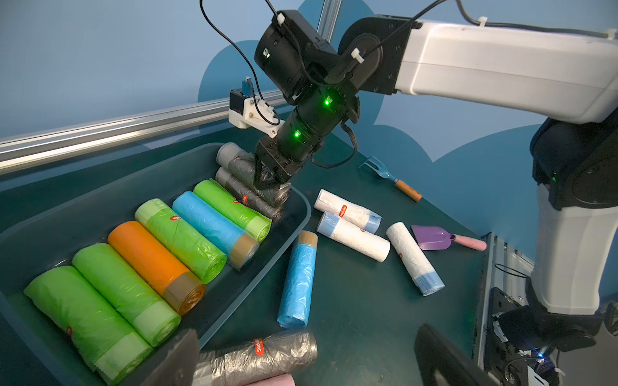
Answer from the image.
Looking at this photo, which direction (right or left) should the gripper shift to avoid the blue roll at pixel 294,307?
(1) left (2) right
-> 2
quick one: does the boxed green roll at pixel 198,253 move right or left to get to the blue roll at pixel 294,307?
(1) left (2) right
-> 2
